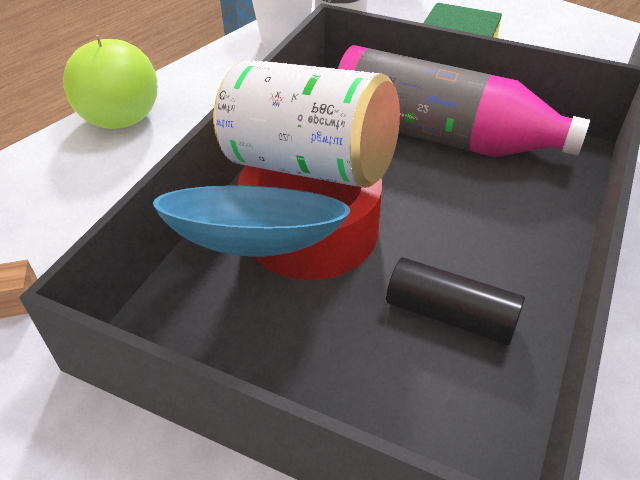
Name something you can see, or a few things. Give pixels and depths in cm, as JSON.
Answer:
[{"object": "bottle", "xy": [469, 106], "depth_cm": 50.5}, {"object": "can", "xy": [308, 121], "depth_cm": 38.6}]

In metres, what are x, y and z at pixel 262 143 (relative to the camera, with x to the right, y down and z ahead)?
(-0.038, -0.063, 0.408)

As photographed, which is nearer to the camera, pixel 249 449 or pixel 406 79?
pixel 249 449

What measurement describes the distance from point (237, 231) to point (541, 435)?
0.213 metres

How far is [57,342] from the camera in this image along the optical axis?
14.53 inches

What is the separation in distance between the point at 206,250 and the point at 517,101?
0.274 meters

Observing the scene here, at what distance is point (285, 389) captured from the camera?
0.386 meters

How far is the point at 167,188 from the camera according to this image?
0.440 m

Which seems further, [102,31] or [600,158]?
[102,31]

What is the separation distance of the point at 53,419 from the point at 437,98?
37.0cm

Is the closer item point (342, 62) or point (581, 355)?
point (581, 355)

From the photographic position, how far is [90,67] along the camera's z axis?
0.531m

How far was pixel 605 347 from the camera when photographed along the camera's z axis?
0.408m

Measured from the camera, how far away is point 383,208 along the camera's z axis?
19.70 inches

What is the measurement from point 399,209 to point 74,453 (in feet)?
0.951

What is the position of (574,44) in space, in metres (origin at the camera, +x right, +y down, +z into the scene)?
(0.282, -0.216, 0.687)

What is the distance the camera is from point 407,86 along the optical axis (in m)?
0.521

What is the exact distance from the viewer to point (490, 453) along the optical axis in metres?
0.355
